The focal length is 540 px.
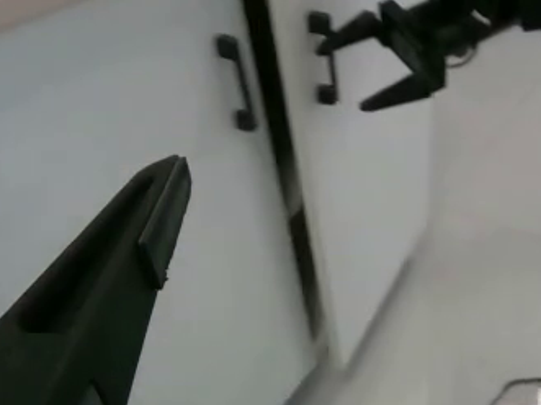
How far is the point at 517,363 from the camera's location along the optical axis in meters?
0.946

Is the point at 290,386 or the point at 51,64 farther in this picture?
the point at 290,386

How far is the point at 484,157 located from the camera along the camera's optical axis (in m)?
1.416

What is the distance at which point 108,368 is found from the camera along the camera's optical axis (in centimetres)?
9.2

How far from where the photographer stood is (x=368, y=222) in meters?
0.864

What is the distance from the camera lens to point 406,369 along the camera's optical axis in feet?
3.155

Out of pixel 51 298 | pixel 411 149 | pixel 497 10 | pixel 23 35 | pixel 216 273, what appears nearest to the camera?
pixel 51 298

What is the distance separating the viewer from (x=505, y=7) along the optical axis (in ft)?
1.593

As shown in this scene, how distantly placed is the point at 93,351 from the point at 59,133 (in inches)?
15.03

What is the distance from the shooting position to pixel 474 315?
1032 mm

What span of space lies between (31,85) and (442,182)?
1123 mm

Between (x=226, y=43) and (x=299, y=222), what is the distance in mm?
283

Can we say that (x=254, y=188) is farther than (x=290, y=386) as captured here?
No

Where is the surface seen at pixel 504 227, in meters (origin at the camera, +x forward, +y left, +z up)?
(1.206, -0.553, -0.061)

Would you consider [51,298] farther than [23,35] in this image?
No

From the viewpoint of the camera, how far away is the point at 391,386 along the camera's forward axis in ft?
3.087

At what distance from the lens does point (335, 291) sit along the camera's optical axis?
83.3 centimetres

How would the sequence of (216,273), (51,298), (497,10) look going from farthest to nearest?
(216,273) > (497,10) > (51,298)

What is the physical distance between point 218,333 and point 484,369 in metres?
0.564

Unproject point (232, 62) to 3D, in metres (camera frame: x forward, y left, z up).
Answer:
(0.549, 0.036, 0.139)

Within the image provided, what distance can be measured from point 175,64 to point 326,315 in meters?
0.494

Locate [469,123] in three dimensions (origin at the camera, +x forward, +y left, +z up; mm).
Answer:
(1552, -600, 239)

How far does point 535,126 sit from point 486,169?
11.24 inches
